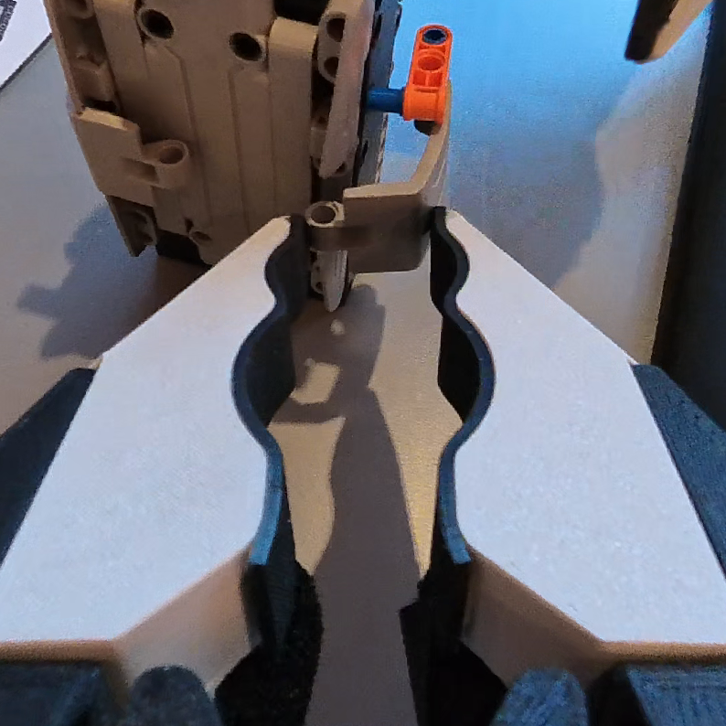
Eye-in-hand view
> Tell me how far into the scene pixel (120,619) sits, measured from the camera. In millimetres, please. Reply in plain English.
From where the picture was taken, pixel (120,619) is about 69 millimetres away.
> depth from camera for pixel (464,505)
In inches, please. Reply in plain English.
In this image, the depth of pixel (464,505) is roughly 3.1 inches.
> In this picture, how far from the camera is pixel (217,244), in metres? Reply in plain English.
From the viewpoint of this photo, pixel (217,244) is 0.172 metres away.
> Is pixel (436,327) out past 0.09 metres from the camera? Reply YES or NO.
YES
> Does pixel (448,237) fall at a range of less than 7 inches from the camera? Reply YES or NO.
YES
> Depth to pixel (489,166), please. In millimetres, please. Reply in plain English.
From where the picture was taken, pixel (489,166) is about 234 millimetres away.
